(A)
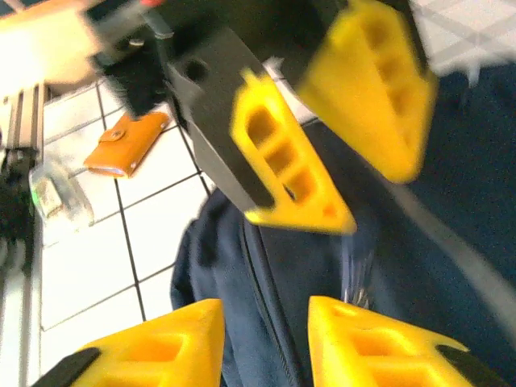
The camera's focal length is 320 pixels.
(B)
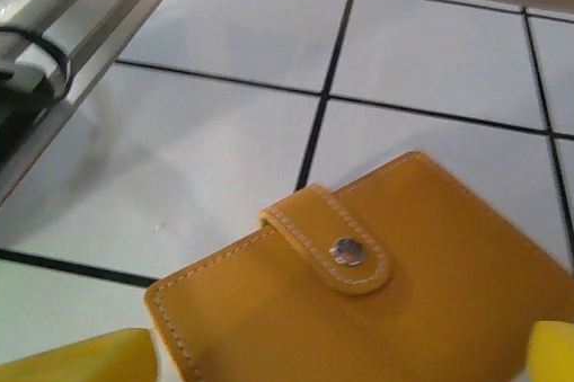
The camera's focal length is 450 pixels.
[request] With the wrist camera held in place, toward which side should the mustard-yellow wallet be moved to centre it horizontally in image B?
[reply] left
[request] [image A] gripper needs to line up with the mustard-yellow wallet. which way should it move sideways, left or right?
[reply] left
